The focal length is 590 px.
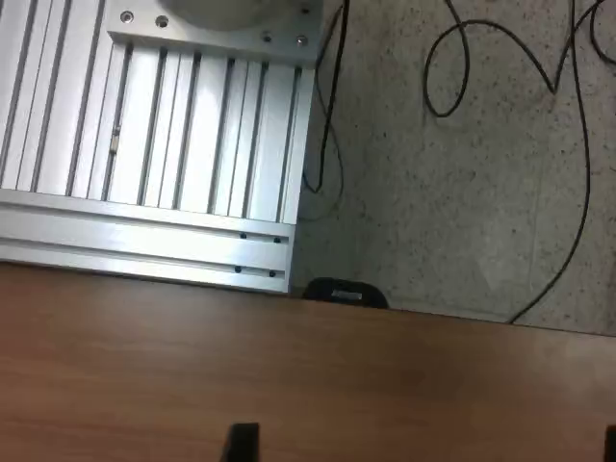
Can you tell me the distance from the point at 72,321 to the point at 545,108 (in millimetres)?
1129

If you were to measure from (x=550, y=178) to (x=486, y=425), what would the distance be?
0.889 meters

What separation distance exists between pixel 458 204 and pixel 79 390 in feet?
3.076

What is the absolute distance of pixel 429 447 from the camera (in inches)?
21.39

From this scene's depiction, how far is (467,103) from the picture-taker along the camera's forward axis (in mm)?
1310

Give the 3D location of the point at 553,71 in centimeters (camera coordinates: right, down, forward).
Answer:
(55.0, -35.9, 132.4)

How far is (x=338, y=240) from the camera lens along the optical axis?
126.0cm

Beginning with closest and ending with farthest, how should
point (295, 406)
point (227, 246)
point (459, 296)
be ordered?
1. point (227, 246)
2. point (295, 406)
3. point (459, 296)

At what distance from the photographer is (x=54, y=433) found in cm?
53.3

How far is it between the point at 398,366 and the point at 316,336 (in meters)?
0.082

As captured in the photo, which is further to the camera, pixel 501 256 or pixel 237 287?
pixel 501 256

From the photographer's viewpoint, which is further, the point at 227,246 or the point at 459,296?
the point at 459,296

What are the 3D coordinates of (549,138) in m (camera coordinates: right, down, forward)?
(0.534, -0.209, 1.311)

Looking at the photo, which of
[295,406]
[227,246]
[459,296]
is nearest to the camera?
[227,246]

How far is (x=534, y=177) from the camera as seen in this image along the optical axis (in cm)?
129.9

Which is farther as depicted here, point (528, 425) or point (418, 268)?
point (418, 268)

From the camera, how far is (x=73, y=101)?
0.508 meters

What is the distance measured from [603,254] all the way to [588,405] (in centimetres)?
83.4

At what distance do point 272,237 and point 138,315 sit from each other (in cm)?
15.3

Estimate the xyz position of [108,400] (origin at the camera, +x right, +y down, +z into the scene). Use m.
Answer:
(-0.180, 0.152, 0.539)

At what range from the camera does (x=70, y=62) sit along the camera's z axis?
1.685ft

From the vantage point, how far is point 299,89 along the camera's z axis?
1.714 ft

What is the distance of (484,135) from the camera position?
130.3 centimetres
